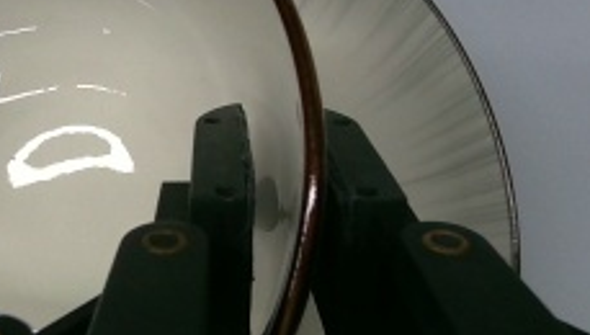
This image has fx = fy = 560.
Figure out whether pixel (235,215) or pixel (313,34) is nearer the camera.

pixel (235,215)

Figure out whether pixel (519,117) or pixel (441,68) is nearer the camera.

pixel (441,68)

Distance from pixel (562,313) to pixel (519,117)? Use centimeters. Leave out the unit.

4.5

Please report the distance between the lens and pixel (580,277). Use centimeters. Leave out the unit.

13.3

